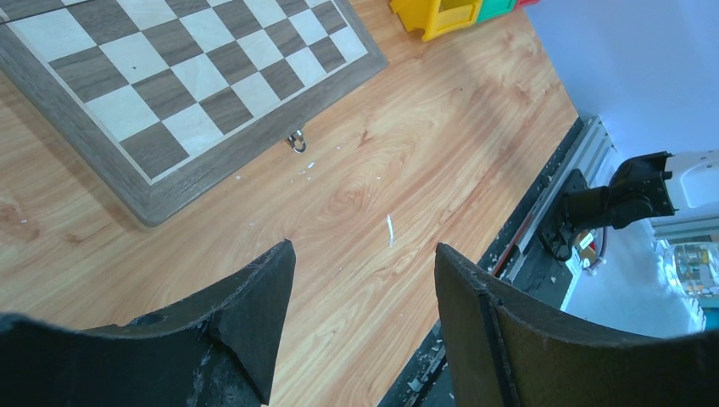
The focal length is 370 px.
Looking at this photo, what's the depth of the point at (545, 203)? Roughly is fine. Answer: 571 millimeters.
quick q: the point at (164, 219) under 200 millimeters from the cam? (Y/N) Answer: N.
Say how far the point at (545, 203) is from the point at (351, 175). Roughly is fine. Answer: 359 millimeters.
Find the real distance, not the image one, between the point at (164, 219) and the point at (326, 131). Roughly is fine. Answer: 174 millimeters.
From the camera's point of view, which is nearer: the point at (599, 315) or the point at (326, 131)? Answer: The point at (326, 131).
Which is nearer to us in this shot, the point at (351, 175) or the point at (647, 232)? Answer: The point at (351, 175).
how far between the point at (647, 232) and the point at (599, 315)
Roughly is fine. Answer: 330 millimeters.
